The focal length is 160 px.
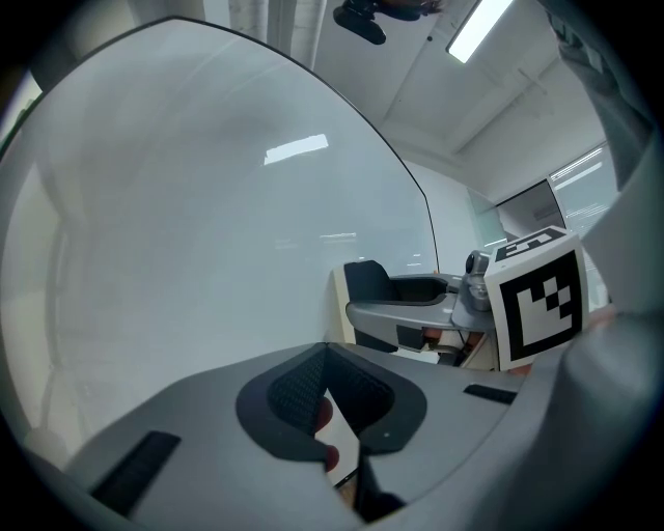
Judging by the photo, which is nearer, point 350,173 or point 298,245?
point 298,245

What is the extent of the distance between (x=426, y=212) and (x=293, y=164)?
0.829 m

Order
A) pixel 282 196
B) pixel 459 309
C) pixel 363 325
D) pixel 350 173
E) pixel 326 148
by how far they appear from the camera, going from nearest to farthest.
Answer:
pixel 459 309
pixel 363 325
pixel 282 196
pixel 326 148
pixel 350 173

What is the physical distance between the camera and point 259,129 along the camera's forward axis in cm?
14.2

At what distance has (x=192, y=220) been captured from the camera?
9.6cm

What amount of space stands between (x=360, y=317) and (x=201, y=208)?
16.0 cm

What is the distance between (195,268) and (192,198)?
0.188 ft

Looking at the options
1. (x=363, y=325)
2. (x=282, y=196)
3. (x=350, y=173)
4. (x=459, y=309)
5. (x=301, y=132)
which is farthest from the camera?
(x=350, y=173)

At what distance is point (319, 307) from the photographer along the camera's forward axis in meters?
0.171

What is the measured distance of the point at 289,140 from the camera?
0.172m

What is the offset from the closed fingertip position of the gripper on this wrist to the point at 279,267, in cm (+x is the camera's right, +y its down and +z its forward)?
(-5.7, -5.2, 3.6)

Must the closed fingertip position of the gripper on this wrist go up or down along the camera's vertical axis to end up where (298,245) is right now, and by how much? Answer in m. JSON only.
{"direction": "up", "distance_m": 0.075}

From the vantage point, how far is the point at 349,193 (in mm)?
244

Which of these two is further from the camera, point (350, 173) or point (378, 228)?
point (378, 228)

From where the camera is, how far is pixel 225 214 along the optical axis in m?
0.115

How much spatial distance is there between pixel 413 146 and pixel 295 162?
100.98 inches

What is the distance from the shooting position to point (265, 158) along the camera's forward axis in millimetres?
145

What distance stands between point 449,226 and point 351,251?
1.606 m

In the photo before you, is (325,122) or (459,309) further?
(325,122)

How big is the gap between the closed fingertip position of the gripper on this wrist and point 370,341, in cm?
7.5

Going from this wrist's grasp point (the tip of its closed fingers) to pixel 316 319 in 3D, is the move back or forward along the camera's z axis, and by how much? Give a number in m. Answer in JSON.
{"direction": "forward", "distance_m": 0.056}

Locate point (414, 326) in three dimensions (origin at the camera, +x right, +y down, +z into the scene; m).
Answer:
(0.058, 0.043, 0.098)

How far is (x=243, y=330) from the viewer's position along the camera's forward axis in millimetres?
114

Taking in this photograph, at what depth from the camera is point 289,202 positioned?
0.163 m

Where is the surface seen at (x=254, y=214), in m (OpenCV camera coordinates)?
(-0.071, -0.048, 0.134)

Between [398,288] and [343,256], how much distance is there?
0.083 meters

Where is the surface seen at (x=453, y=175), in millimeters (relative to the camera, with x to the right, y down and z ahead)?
(1924, -1409, 1875)
